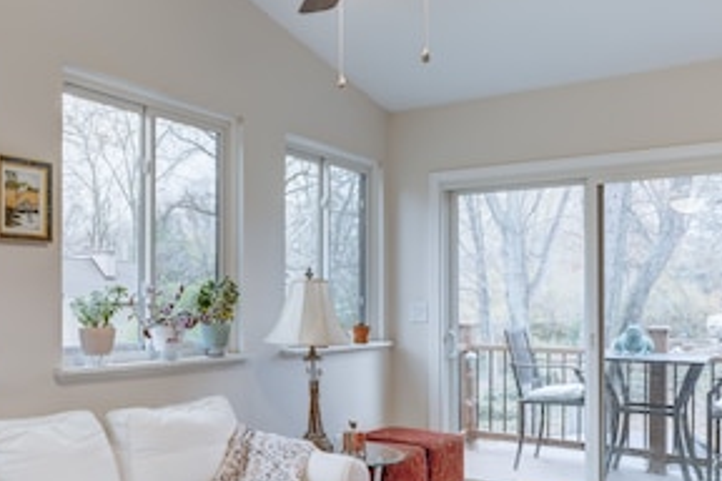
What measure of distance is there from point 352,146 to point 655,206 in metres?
1.78

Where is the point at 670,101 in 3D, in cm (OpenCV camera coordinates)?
(166, -75, 482)

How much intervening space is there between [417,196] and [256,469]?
2858 millimetres

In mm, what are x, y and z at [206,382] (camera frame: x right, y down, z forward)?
(-772, 708, 3797)

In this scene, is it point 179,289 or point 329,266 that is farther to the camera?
point 329,266

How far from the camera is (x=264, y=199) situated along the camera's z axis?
4.32 metres

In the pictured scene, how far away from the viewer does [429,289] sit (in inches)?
213

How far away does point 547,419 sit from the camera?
206 inches

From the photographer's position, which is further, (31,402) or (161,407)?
(161,407)

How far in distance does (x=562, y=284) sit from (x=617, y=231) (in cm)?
44

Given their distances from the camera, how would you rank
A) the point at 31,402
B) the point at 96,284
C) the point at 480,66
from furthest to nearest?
the point at 480,66, the point at 96,284, the point at 31,402

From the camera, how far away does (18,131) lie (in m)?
2.90

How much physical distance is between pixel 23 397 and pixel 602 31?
3458 mm

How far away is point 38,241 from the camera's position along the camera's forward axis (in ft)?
9.70

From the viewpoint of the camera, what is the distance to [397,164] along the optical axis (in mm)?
5594

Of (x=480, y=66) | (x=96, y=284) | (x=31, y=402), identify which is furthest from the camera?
(x=480, y=66)

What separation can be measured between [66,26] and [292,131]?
166 cm

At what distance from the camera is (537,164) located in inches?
201

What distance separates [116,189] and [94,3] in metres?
0.82

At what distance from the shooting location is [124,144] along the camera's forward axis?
11.7 feet

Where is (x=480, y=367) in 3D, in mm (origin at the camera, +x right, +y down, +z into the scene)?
(747, 845, 5367)

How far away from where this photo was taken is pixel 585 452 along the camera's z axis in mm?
4981

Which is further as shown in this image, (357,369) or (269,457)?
(357,369)
